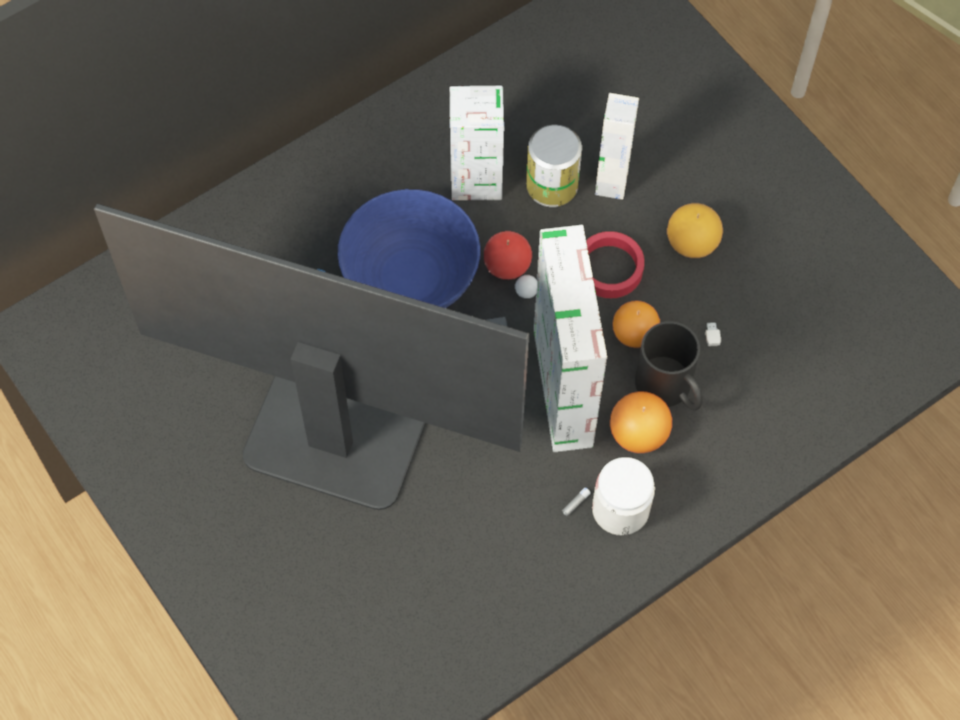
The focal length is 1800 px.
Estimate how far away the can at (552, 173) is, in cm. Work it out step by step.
Real size ≈ 12.2 cm
Opposite edges: (549, 206), (557, 125)
Apparent size = sqrt((557 - 549)^2 + (206 - 125)^2) = 81 px
Distance = focal length * real size / apparent size = 1800 * 12.2 / 81 = 271.1 cm
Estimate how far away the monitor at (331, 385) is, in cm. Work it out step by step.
Real size ≈ 52.0 cm
Opposite edges: (138, 327), (521, 442)
Apparent size = sqrt((521 - 138)^2 + (442 - 327)^2) = 400 px
Distance = focal length * real size / apparent size = 1800 * 52.0 / 400 = 234.0 cm
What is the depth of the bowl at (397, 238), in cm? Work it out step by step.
Real size ≈ 19.3 cm
Opposite edges: (346, 223), (478, 262)
Apparent size = sqrt((478 - 346)^2 + (262 - 223)^2) = 138 px
Distance = focal length * real size / apparent size = 1800 * 19.3 / 138 = 251.7 cm
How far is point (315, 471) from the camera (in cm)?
241.9
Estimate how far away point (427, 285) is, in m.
2.549
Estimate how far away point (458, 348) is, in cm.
207.1
